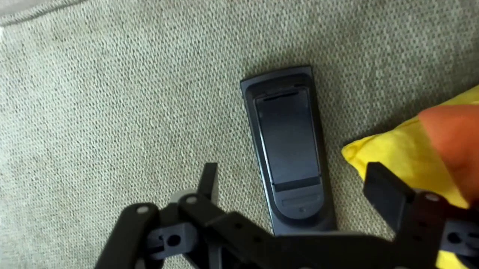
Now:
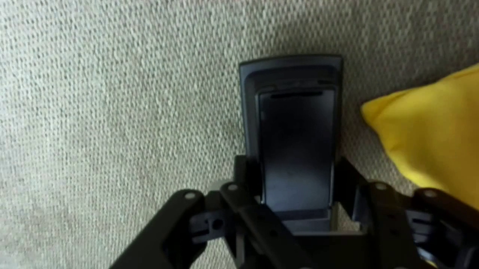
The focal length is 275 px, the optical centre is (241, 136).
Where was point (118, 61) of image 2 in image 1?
[153, 127]
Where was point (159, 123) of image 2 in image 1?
[184, 170]
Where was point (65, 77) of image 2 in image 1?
[114, 141]
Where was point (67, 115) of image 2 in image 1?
[115, 168]
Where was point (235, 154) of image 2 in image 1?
[243, 190]
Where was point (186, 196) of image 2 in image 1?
on the gripper
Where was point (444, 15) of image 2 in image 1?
[389, 79]
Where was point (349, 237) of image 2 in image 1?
on the gripper
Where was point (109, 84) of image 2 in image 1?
[146, 144]
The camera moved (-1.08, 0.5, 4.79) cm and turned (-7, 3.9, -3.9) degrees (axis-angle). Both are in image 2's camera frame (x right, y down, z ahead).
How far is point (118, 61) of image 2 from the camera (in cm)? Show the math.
Same point in image 1: (153, 127)
Lens distortion: small
Corrected for the turn = (153, 127) rotated by (7, -3.9, 3.9) degrees = (133, 86)
Shift in y = 86 - 61 = 25 px
Pixels from centre = 86 - 136 = -50 px
Depth = (focal length * move down - pixels from centre * move ahead) / shift = (275 * 0.5 - (-50) * 4.79) / 25 = (137.5 - (-239.5)) / 25 = 377 / 25 = 15.1 cm
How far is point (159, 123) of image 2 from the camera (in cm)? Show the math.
Same point in image 1: (184, 170)
Lens distortion: small
Corrected for the turn = (184, 170) rotated by (7, -3.9, 3.9) degrees = (164, 132)
Shift in y = 132 - 123 = 9 px, too small to triangulate
Estimated depth ~ 17.0 cm
